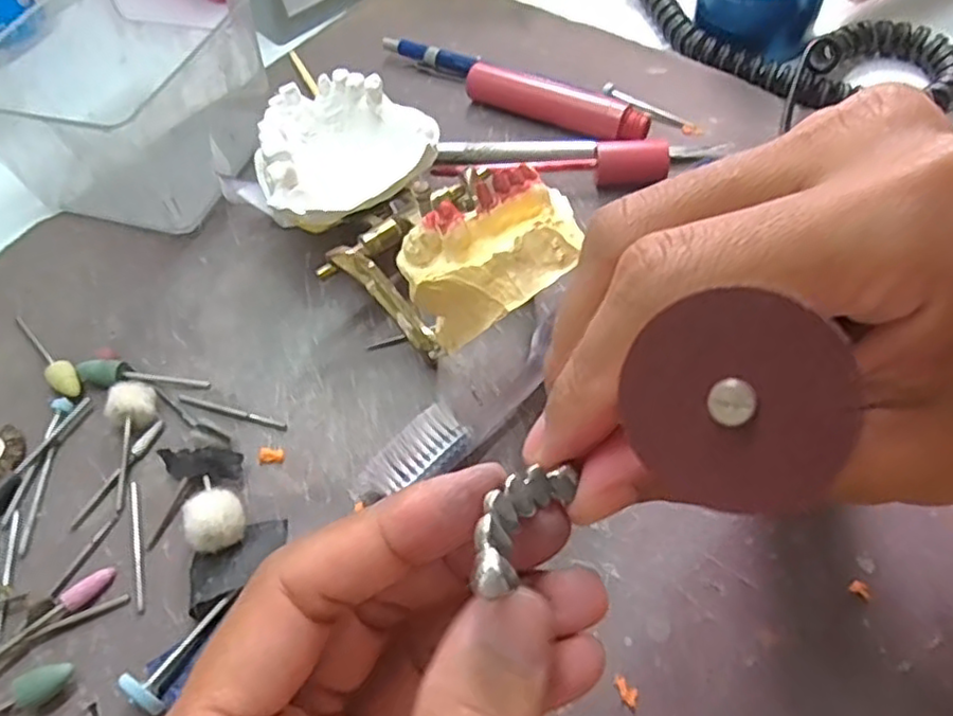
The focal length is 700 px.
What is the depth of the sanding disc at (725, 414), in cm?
7.9
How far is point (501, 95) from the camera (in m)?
0.321
